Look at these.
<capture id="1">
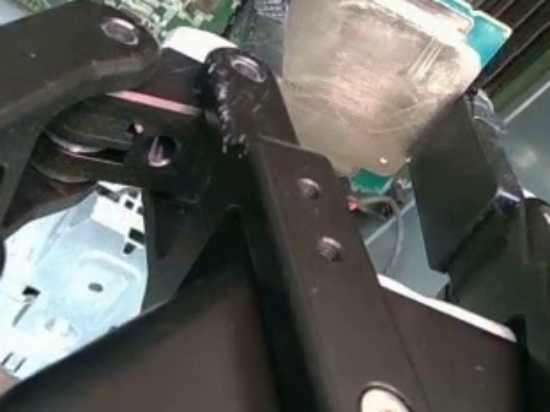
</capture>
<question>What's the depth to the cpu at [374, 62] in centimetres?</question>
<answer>14.0 centimeters.</answer>
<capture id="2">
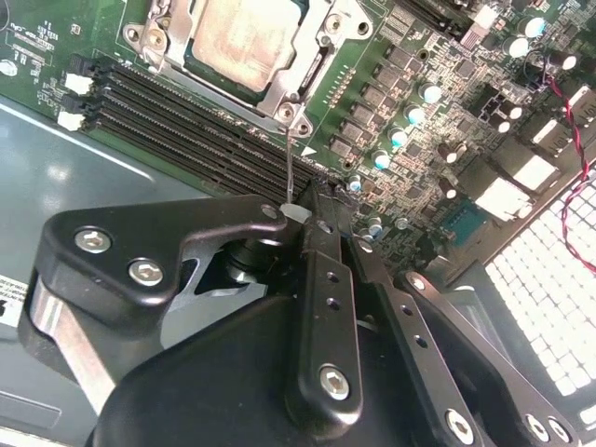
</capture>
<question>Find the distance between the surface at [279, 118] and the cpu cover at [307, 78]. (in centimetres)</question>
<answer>2.4 centimeters.</answer>
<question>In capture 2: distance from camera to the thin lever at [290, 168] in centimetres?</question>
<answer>20.5 centimeters.</answer>
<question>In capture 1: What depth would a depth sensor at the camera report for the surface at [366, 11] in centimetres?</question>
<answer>13.3 centimeters.</answer>
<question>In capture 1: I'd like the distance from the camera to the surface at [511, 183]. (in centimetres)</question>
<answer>12.5 centimeters.</answer>
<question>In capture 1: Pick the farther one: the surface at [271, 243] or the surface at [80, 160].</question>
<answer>The surface at [80, 160].</answer>
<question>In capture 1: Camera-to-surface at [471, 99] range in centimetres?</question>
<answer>14.5 centimeters.</answer>
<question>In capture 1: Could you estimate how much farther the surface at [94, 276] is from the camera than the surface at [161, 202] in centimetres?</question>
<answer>18.2 centimeters.</answer>
